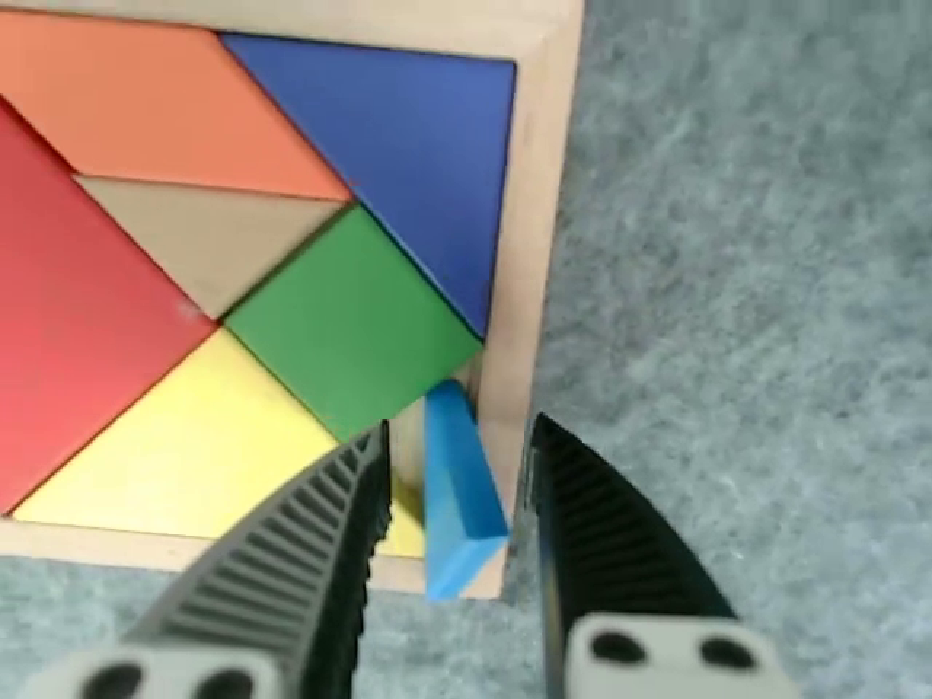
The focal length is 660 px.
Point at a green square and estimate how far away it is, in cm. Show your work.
Location: (350, 321)
Edges: (290, 263), (413, 400)
Size in the image = √((413 - 290)² + (400 - 263)²) = 184 px
Actual size ≈ 3.5 cm
Depth = focal length · actual size / size in the image = 660 · 3.5 / 184 = 12.6 cm
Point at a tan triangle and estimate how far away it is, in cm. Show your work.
Location: (204, 232)
Edges: (197, 305), (209, 190)
Size in the image = √((209 - 197)² + (305 - 190)²) = 116 px
Actual size ≈ 2.1 cm
Depth = focal length · actual size / size in the image = 660 · 2.1 / 116 = 11.9 cm
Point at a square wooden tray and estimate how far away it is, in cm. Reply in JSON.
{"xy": [532, 220], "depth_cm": 11.2}
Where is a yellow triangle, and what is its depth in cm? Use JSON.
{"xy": [190, 450], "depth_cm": 13.7}
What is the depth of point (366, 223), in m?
0.111
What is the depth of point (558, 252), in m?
0.114
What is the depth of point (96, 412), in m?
0.133
